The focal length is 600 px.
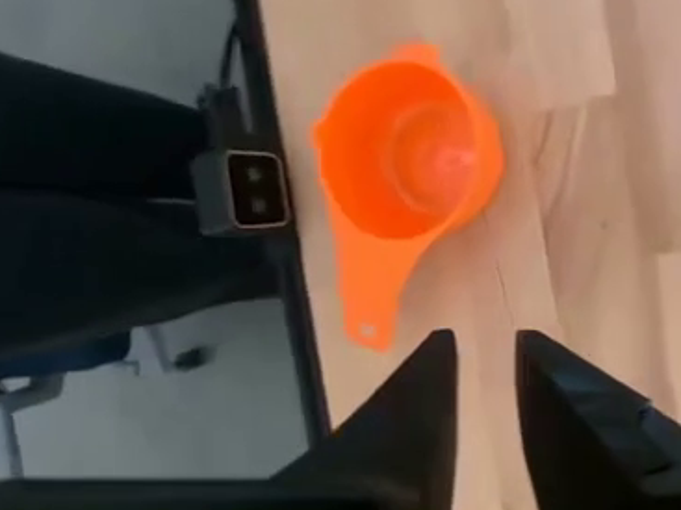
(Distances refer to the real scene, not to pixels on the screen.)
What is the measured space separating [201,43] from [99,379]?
3.097 feet

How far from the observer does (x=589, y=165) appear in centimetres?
27.9

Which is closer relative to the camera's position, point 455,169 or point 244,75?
point 455,169

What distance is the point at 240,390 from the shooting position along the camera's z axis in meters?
1.512

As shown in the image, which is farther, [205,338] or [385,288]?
[205,338]

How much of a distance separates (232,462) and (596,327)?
4.631 ft

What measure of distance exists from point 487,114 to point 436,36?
0.194 feet

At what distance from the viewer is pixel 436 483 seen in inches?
2.47

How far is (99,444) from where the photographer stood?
1809 mm

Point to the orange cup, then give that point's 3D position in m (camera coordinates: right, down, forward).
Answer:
(409, 147), at (0.037, -0.057, 0.320)

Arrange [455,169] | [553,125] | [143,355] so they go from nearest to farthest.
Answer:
[553,125] → [455,169] → [143,355]

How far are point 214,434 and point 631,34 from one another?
4.885ft

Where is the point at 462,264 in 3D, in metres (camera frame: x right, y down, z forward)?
(0.066, 0.005, 0.320)

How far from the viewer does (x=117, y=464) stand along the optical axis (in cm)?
178.1

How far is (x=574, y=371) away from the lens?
0.272 feet

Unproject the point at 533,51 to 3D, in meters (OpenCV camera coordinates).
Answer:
(0.096, -0.101, 0.288)

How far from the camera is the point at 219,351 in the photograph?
5.033 feet

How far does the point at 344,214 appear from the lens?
0.963ft
